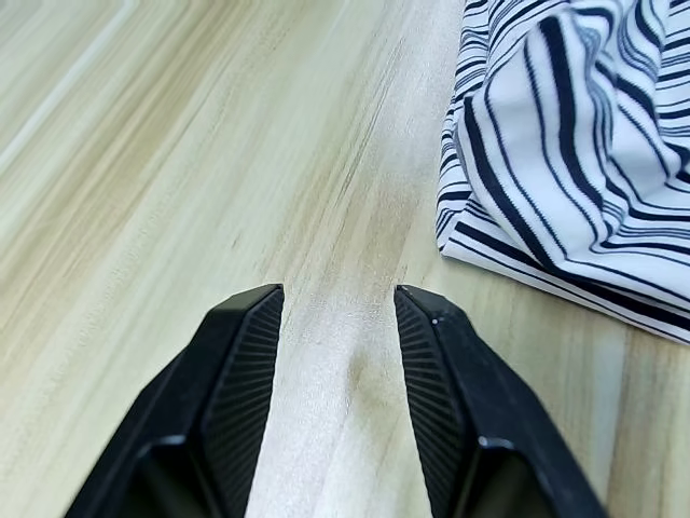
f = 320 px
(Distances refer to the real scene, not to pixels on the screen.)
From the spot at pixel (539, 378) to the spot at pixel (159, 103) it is 26.0 cm.
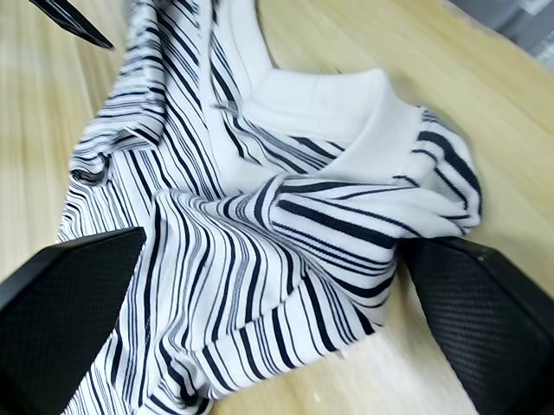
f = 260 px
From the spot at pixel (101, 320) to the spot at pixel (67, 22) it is 24.8 cm.
